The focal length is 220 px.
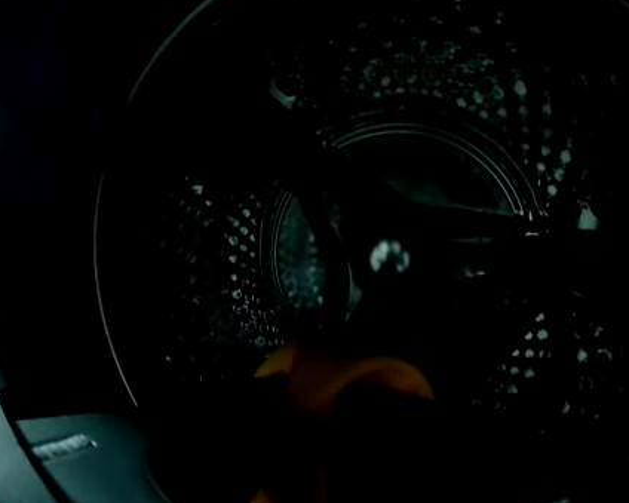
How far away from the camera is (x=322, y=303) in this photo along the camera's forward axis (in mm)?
450

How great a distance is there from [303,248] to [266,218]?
0.322 feet

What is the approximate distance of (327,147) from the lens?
0.406 metres

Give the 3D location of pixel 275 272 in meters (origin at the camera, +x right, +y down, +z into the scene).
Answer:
(-0.086, 0.045, 0.482)

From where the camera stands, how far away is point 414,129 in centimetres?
35.1

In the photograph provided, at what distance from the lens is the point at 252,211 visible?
0.425 m

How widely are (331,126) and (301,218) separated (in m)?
0.185

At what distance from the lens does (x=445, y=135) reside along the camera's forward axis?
0.330 meters

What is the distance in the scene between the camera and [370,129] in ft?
1.242

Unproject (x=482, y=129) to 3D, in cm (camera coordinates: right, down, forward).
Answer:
(25.7, -18.9, 28.1)

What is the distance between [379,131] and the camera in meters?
0.375

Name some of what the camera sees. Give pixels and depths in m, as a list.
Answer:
- drum [423, 163]: 0.357 m

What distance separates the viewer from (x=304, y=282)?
0.467 metres
